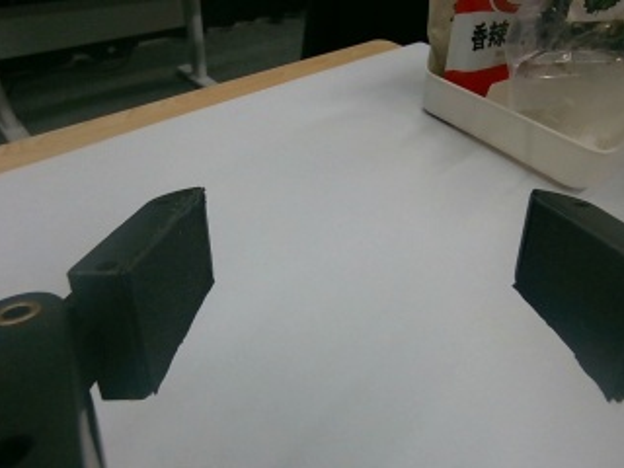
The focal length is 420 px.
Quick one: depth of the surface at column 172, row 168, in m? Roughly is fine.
Approx. 0.39 m
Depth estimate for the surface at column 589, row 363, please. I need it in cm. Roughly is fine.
Approx. 8 cm
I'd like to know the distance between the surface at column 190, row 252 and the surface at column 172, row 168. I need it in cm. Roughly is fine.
Approx. 32 cm
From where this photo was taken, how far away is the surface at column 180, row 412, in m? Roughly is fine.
Approx. 0.22 m
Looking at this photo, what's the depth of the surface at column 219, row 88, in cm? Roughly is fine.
Approx. 53 cm
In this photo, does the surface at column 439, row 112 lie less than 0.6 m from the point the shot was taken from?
Yep
